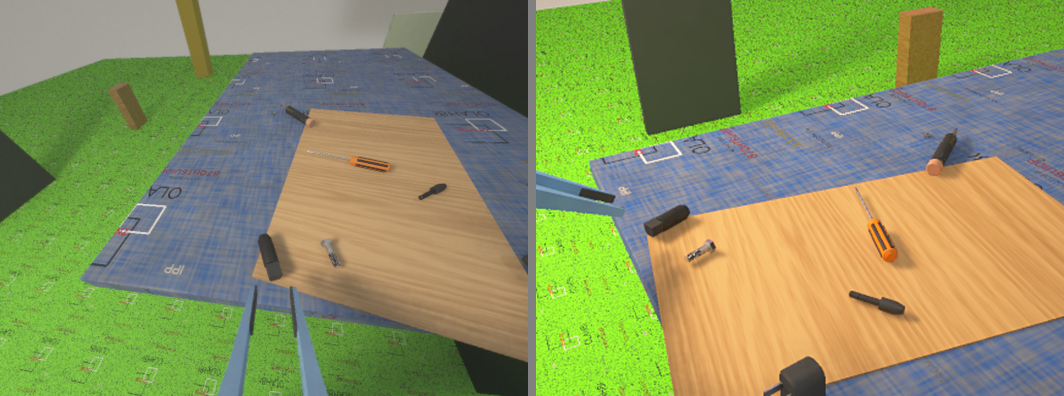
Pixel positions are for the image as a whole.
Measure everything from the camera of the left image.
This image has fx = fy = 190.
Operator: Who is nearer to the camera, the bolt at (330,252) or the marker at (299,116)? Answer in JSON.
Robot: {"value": "bolt"}
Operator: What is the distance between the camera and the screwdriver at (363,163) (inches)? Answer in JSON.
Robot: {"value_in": 12.4}
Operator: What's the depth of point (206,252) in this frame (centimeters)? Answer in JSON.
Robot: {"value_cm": 23.6}
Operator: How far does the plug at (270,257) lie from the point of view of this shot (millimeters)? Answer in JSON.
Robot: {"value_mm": 206}
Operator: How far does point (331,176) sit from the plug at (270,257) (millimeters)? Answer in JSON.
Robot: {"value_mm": 180}
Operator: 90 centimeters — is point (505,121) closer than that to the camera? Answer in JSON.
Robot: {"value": true}
